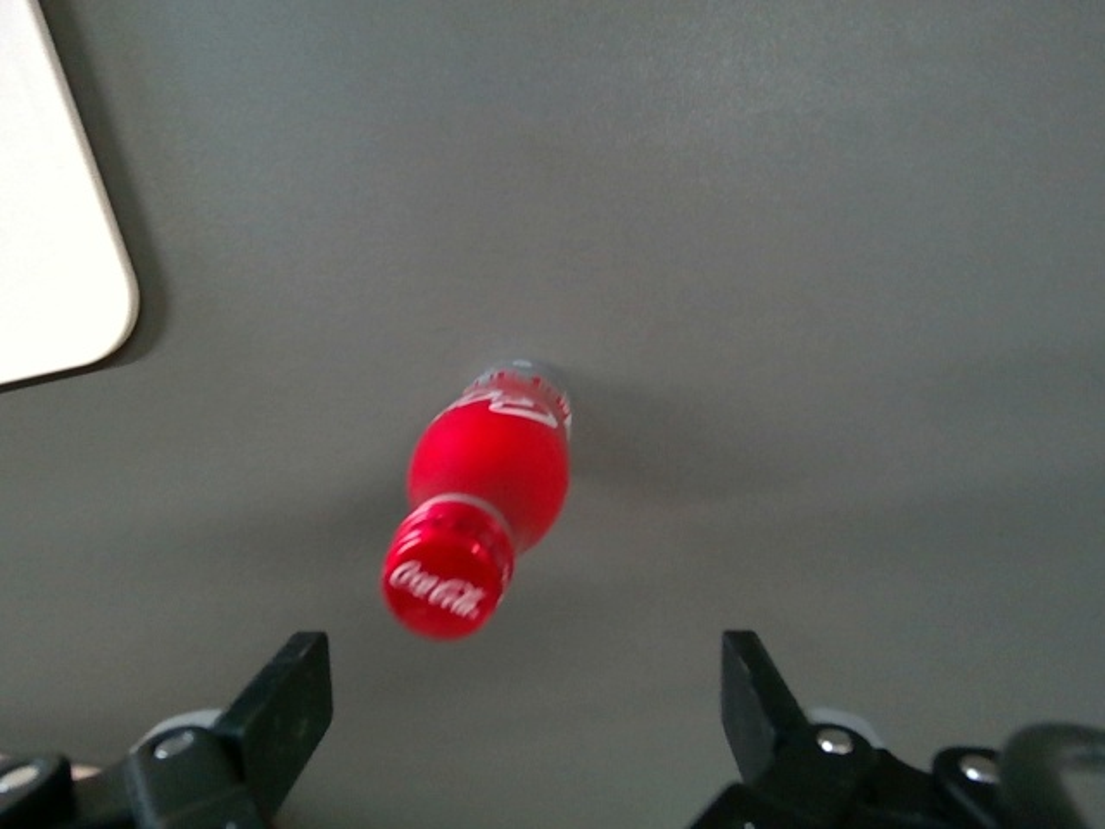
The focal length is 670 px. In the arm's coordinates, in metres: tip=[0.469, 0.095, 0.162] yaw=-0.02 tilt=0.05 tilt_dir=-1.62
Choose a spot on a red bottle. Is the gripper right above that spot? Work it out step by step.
Red bottle: pixel (489, 465)
Spot straight below the gripper: (542, 461)
Gap right in the image ≈ -0.008 m
Gap up in the image ≈ 0.036 m
Image right, in the arm's axes = (cos(yaw), sin(yaw)) = (cos(-0.02), sin(-0.02)) = (1.000, -0.020)
Image up, in the arm's axes = (-sin(yaw), cos(yaw)) = (0.020, 1.000)
Move = gap right · image right + gap up · image up = -0.008 · (1.000, -0.020) + 0.036 · (0.020, 1.000) = (-0.007, 0.036) m
Goal = tip + move = (0.469, 0.095) + (-0.007, 0.036) = (0.462, 0.131) m
Length of the move = √((-0.007)² + 0.036²) = 0.037 m
Lined up (within 0.02 m)? 0.037 ≥ 0.02, so no
